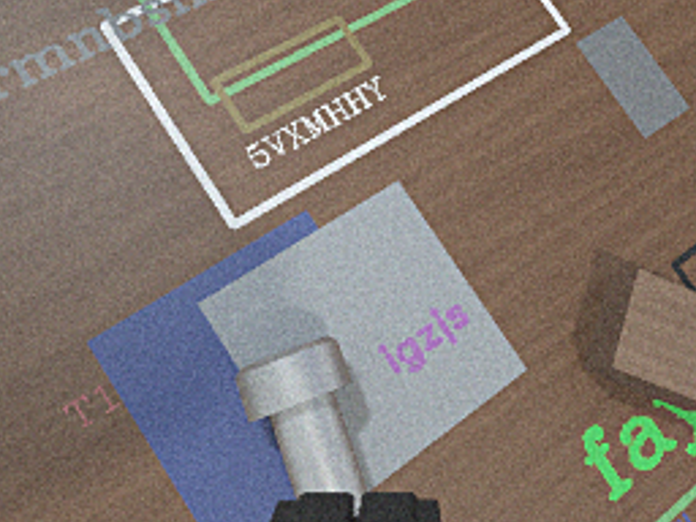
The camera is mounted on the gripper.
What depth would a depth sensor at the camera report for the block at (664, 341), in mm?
232

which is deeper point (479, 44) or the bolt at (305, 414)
point (479, 44)

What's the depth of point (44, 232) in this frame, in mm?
246

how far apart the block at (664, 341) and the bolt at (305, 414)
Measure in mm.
114

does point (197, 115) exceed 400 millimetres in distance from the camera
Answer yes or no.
No.

